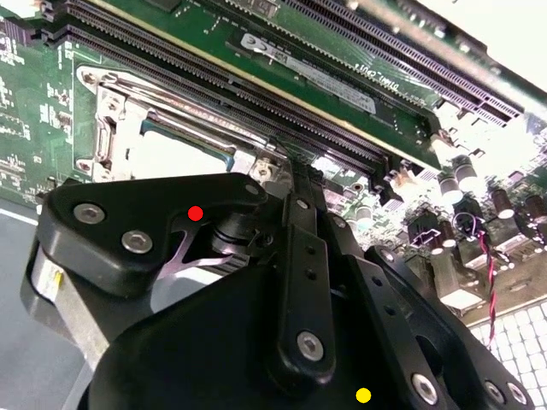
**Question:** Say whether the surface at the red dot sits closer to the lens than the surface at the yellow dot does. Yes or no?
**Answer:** No.

